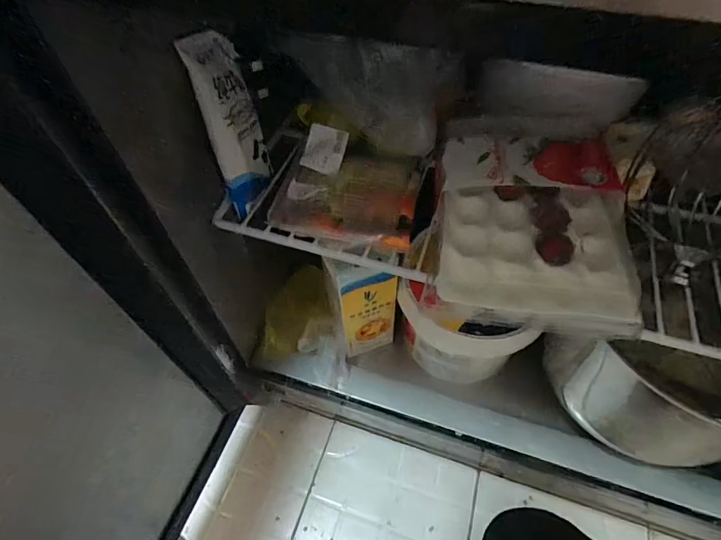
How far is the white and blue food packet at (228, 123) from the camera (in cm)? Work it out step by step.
Edge pixels: (182, 37), (247, 214)
Physical size ≈ 17.4 cm
Apparent size = √((247 - 182)² + (214 - 37)²) = 189 px
Focal length ≈ 420 px
Depth = focal length × physical size / apparent size = 420 × 17.4 / 189 = 38.7 cm
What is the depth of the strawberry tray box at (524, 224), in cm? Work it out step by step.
Edge pixels: (433, 281), (639, 281)
Physical size ≈ 16.8 cm
Apparent size = 639 - 433 = 206 px
Depth = focal length × physical size / apparent size = 420 × 16.8 / 206 = 34.3 cm
